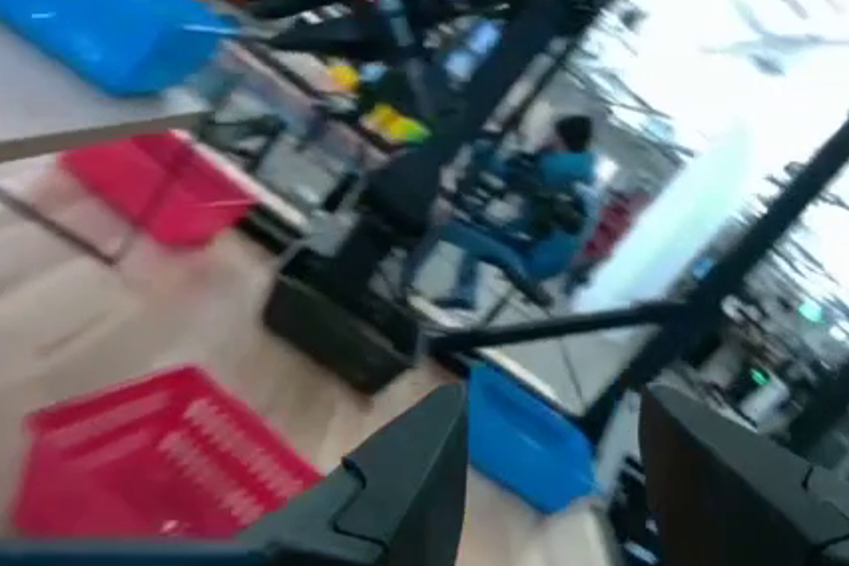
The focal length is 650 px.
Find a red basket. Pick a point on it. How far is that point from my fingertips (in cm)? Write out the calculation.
Where the fingertips would meet: at (566, 416), depth ~ 11.0 cm
Red basket: at (158, 463), depth ~ 36.2 cm
Ahead = object depth - fingertip depth = 36.2 - 11.0 = 25.2 cm
Right of the fingertips ~ -20.7 cm
Down from the fingertips ~ 7.2 cm
Distance = sqrt(ahead**2 + right**2 + down**2) = sqrt(25.2**2 + (-20.7)**2 + 7.2**2) = 33.4 cm
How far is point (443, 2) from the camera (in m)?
0.46
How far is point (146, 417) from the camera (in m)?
0.35
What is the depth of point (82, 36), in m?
0.34
